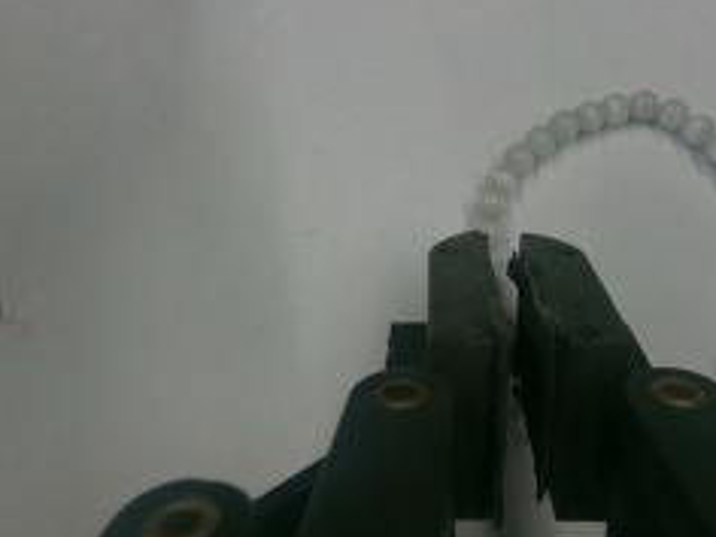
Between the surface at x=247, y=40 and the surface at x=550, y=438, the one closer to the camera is the surface at x=550, y=438.
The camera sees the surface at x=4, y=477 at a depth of eleven centimetres.
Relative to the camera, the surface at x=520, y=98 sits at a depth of thirteen centimetres.
